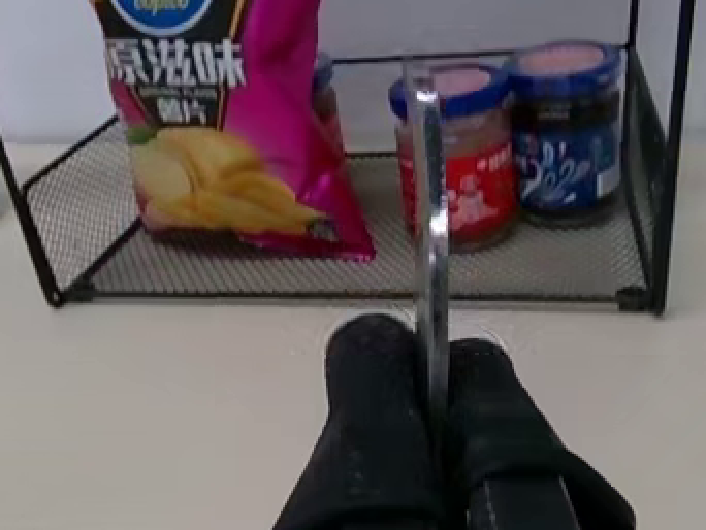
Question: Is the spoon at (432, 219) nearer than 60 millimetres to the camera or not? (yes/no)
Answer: No

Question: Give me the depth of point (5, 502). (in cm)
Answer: It's roughly 28.7 centimetres from the lens.

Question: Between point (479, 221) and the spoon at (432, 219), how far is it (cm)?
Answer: About 33.1 centimetres.

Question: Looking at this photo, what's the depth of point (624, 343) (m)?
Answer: It's roughly 0.332 metres from the lens.

